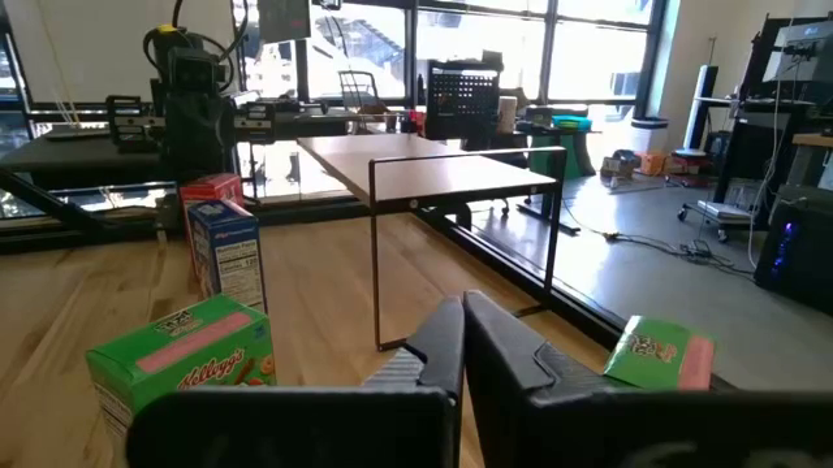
Question: Say the depth of the blue box near <224, 225>. [meters]
Answer: 0.369 m.

Question: Should you shift left or right to be lined up with the blue box near <224, 225>?
Answer: Left.

